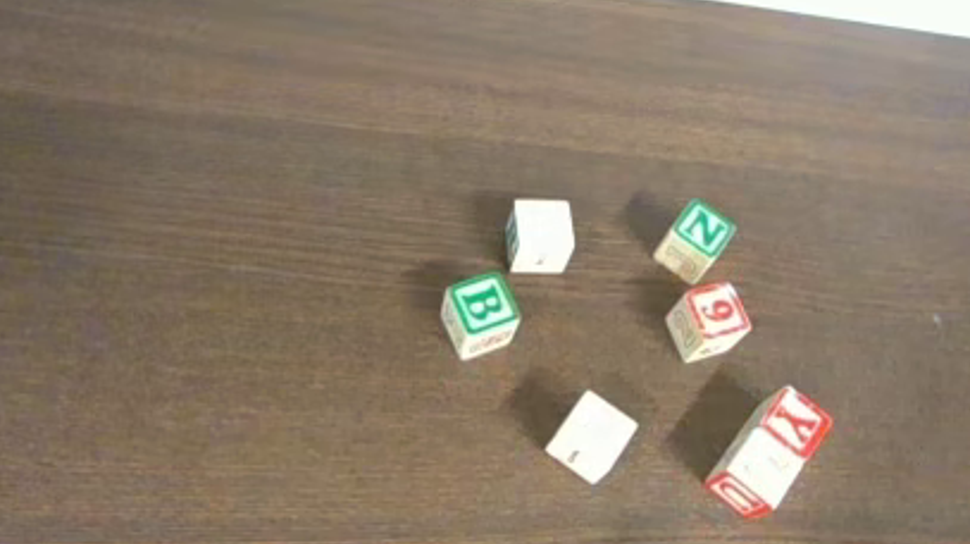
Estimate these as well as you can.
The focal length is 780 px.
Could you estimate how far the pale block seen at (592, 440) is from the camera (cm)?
Close to 37.8 cm.
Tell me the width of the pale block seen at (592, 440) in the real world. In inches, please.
1.2 in
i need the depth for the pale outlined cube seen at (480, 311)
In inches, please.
The pale outlined cube seen at (480, 311) sits about 15.5 in away.
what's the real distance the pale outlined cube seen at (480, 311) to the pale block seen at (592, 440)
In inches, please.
About 3.4 in.
